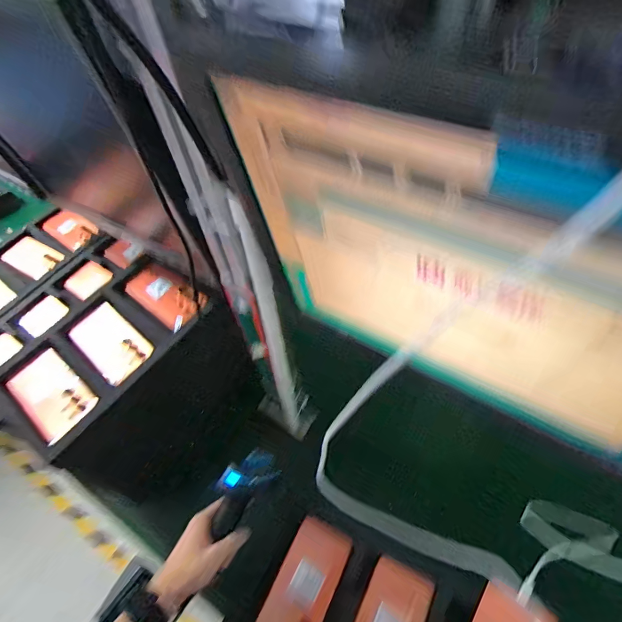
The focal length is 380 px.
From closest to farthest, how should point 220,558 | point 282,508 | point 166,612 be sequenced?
point 166,612 < point 220,558 < point 282,508

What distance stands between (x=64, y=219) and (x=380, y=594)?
3.832 ft

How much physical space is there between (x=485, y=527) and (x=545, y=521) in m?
0.074

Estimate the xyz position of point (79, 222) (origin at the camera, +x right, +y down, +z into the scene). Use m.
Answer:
(-0.633, -0.243, 1.031)

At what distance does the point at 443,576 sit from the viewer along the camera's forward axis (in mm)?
499

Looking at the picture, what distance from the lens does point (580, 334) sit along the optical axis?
0.248 metres

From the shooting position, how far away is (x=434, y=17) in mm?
220

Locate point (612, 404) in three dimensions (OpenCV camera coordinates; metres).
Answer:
(0.216, 0.067, 0.271)

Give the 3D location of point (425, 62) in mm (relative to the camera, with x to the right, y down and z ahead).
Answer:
(72, -156, 236)

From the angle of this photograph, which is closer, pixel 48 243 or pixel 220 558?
pixel 220 558

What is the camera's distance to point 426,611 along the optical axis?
1.597 ft

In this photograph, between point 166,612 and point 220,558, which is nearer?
point 166,612

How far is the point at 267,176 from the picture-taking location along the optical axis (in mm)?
249

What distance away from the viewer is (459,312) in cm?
28.4

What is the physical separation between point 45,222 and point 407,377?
41.90 inches

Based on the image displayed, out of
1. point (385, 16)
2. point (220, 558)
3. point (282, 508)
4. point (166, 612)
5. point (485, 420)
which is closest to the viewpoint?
point (385, 16)

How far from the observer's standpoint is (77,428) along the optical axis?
1.899ft

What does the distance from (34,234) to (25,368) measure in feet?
1.861

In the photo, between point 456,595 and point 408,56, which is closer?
point 408,56

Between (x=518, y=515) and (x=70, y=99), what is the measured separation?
1106 mm

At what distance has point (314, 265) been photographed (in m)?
0.327

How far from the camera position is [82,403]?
60.5 cm

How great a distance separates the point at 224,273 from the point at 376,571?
45.2 centimetres
